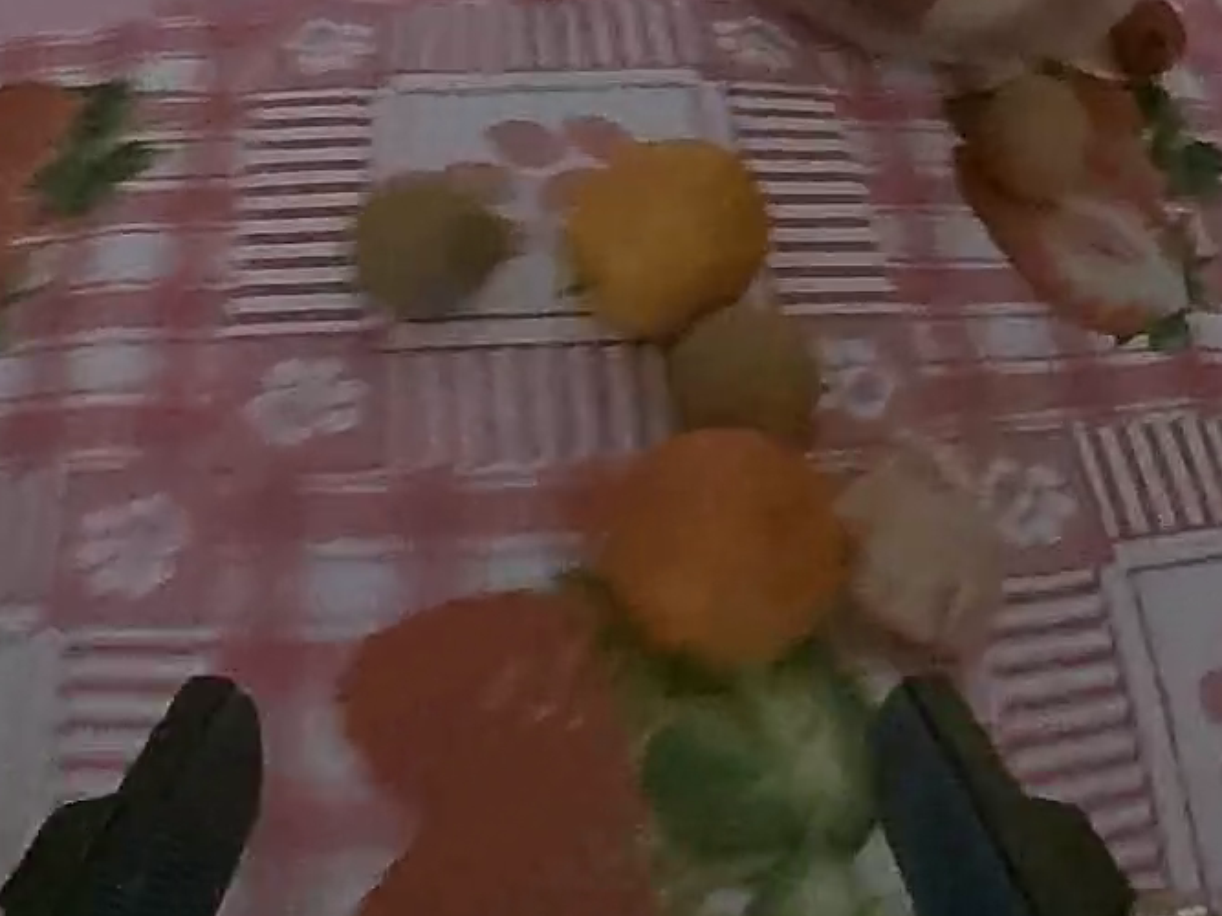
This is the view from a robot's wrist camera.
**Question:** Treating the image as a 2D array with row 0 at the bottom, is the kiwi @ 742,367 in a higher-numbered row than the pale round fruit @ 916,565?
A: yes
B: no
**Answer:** A

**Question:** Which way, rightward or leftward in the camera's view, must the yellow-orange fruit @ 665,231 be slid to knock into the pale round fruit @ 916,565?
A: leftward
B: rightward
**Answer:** B

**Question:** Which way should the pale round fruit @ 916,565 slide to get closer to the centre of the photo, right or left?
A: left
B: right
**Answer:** A

